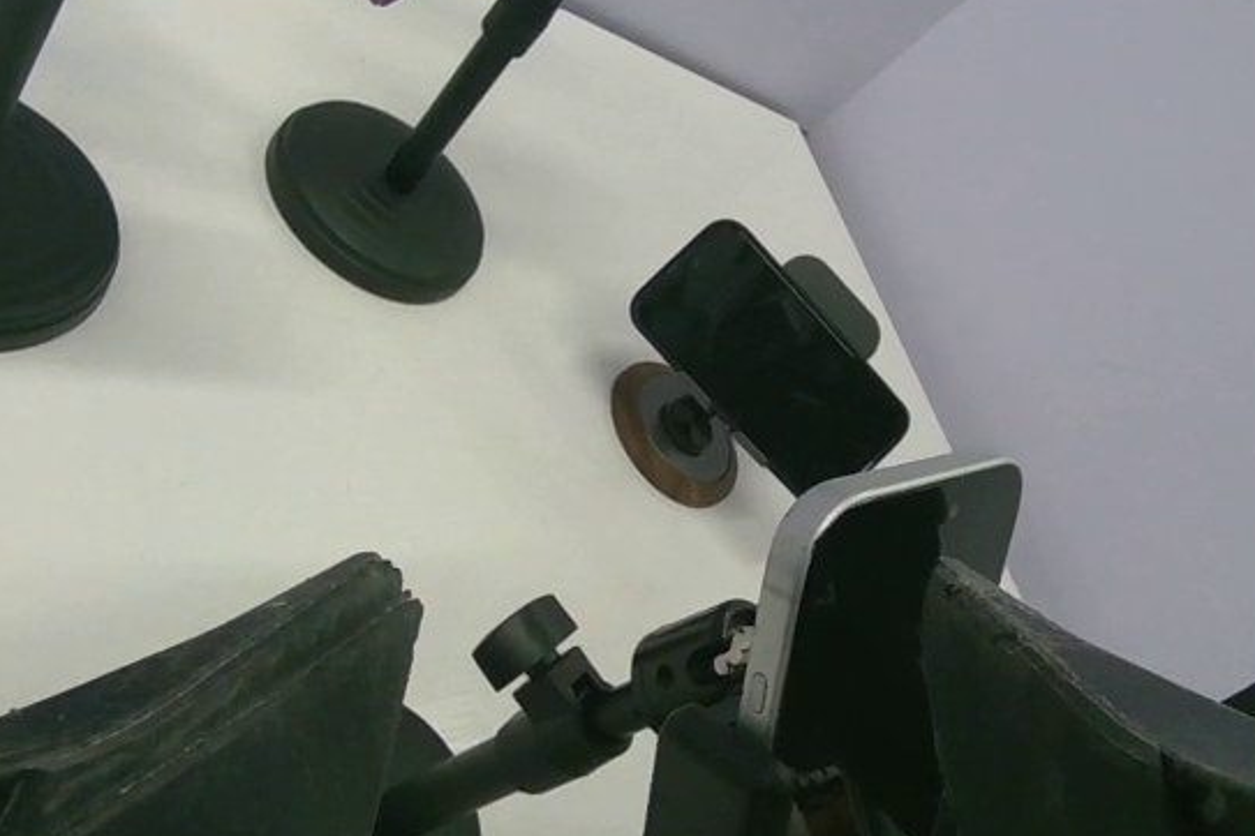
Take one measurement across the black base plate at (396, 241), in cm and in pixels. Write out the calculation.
True size ~ 10.8 cm
Edge pixels: (282, 128), (469, 279)
Size in pixels = sqrt((469 - 282)**2 + (279 - 128)**2) = 240 px
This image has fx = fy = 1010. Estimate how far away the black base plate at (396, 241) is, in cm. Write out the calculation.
Depth = focal length * true size / size in pixels = 1010 * 10.8 / 240 = 45.5 cm
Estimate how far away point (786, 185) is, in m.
0.884
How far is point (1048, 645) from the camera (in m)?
0.103
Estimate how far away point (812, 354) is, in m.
0.517
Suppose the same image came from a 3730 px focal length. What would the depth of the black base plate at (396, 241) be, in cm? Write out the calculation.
Depth = focal length * true size / size in pixels = 3730 * 10.8 / 240 = 167.8 cm
